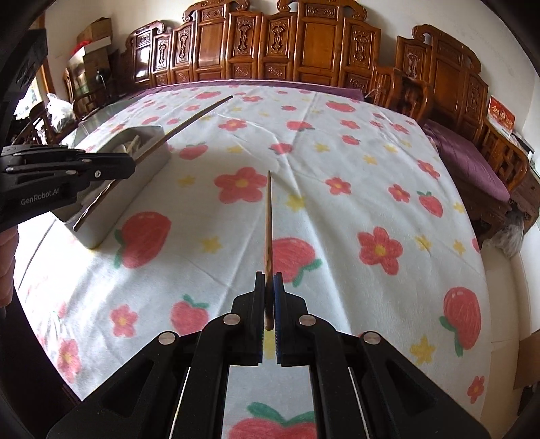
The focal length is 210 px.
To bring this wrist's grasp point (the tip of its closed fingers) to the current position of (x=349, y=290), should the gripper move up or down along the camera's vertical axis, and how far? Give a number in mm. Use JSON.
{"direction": "down", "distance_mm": 20}

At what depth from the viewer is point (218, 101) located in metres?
0.43

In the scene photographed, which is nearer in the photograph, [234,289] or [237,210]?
[234,289]

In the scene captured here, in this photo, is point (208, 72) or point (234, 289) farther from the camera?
point (208, 72)

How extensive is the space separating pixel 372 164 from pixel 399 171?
0.170ft

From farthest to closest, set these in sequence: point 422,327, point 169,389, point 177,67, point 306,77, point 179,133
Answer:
point 177,67 > point 306,77 > point 179,133 > point 422,327 > point 169,389

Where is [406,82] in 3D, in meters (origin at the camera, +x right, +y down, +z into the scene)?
(0.550, -0.579, 0.535)

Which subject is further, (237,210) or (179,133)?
(179,133)

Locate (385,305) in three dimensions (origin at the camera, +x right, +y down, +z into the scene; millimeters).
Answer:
(108, 71, 160)

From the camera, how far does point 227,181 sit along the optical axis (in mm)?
261

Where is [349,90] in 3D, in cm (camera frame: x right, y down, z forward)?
(44.0, -75.5, 89.7)

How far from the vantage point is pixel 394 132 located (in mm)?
376

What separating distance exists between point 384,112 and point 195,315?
2.100 feet

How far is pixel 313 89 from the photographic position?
0.87m

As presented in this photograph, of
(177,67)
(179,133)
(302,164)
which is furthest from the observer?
(177,67)

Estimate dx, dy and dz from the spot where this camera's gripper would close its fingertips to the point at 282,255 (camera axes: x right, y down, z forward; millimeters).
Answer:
(12, -10, 66)

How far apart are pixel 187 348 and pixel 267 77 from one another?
4.495ft

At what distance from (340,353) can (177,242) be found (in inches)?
7.48

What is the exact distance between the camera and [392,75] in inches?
18.20

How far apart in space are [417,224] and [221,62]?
1437 mm

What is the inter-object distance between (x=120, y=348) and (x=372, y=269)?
0.25 m

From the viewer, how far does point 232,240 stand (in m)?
0.20

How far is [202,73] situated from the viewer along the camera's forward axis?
1.10 m

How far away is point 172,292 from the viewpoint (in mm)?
171

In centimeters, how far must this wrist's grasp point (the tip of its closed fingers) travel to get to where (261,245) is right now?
7.6

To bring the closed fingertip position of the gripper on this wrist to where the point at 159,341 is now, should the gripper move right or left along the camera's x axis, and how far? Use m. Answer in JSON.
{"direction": "left", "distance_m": 0.043}

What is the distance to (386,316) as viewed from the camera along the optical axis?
0.15 meters
